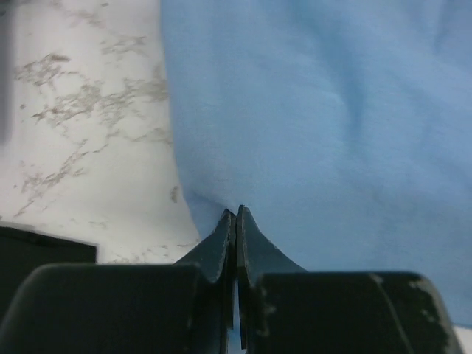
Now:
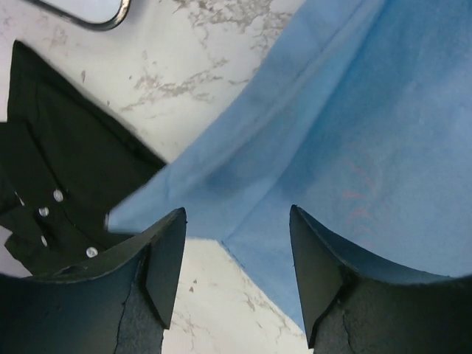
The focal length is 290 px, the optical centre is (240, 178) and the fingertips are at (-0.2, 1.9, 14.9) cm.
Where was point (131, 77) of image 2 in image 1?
[16, 185]
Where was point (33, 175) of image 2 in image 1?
out of view
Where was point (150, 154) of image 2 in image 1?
[53, 241]
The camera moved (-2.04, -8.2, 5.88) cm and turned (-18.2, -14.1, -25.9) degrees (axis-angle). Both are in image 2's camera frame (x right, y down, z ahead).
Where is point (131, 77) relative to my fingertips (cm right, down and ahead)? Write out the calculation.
In image 1: (16, 185)
Lens distortion: small
Without the rotation = (16, 185) rotated by (18.2, 14.1, 25.9) degrees = (135, 18)
Shift in y = 18 − 77 = -59 px
Pixels from centre = 18 − 178 = -160 px
Depth = (focal length × move down − pixels from centre × move ahead) ÷ shift = (290 × (-8.2) − (-160) × 5.88) ÷ (-59) = (-2378 − (-940.8)) ÷ (-59) = -1437.2 ÷ (-59) = 24.4 cm
Right of the camera = (x − centre x) × depth ÷ focal length = (131 − 240) × 24.4 ÷ 290 = -9.2 cm
Down from the camera = (y − centre y) × depth ÷ focal length = (77 − 178) × 24.4 ÷ 290 = -8.5 cm
Offset = (right, down, depth) − fingertips = (-9.2, -8.5, 24.4) − (-0.2, 1.9, 14.9) = (-9.0, -10.4, 9.5) cm
Would closing now pinch that exact spot? no
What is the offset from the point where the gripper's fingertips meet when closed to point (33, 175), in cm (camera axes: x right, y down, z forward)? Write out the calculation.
In image 1: out of view, so can't triangulate
Depth ≈ 30.4 cm
Right of the camera ≈ -22.0 cm
Down from the camera ≈ -0.2 cm
Offset = (right, down, depth) − fingertips = (-22.0, -0.2, 30.4) − (-0.2, 1.9, 14.9) = (-21.8, -2.1, 15.5) cm
Would closing now pinch that exact spot? no
